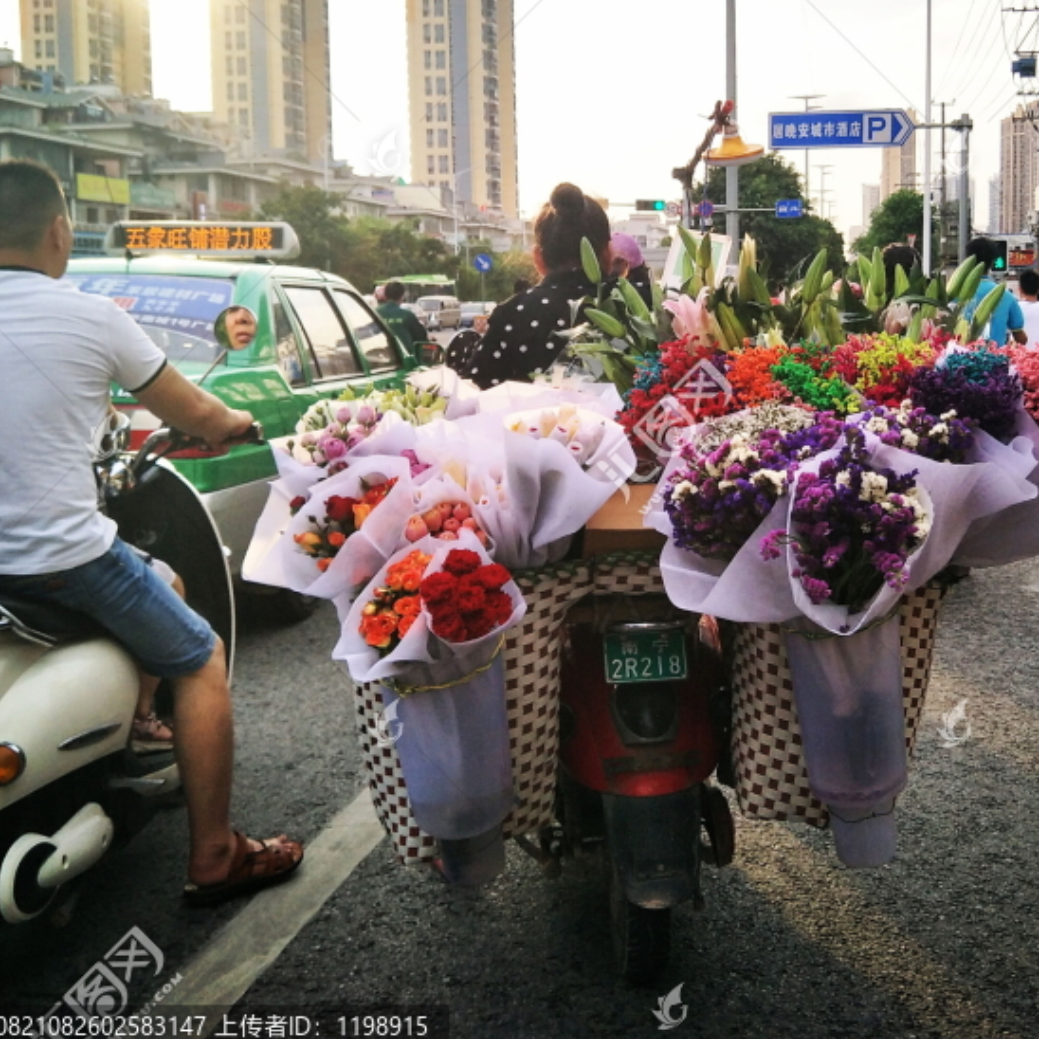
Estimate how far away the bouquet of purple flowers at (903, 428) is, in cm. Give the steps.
Edge pixels: (846, 417), (972, 450)
Physical size ≈ 23.6 cm
Size in the image = √((972 - 846)² + (450 - 417)²) = 130 px
Focal length ≈ 1190 px
Distance from the camera = focal length · physical size / size in the image = 1190 · 23.6 / 130 = 216.0 cm
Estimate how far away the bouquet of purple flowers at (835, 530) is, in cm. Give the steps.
Edge pixels: (912, 471), (809, 599)
Physical size ≈ 27.7 cm
Size in the image = √((912 - 809)² + (599 - 471)²) = 164 px
Distance from the camera = focal length · physical size / size in the image = 1190 · 27.7 / 164 = 201.0 cm
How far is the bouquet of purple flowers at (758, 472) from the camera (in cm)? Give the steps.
Edge pixels: (801, 407), (675, 545)
Physical size ≈ 33.1 cm
Size in the image = √((801 - 675)² + (545 - 407)²) = 187 px
Distance from the camera = focal length · physical size / size in the image = 1190 · 33.1 / 187 = 210.6 cm
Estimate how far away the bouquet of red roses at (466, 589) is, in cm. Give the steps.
Edge pixels: (466, 549), (466, 641)
Physical size ≈ 16.1 cm
Size in the image = 641 - 549 = 92 px
Distance from the camera = focal length · physical size / size in the image = 1190 · 16.1 / 92 = 208.2 cm
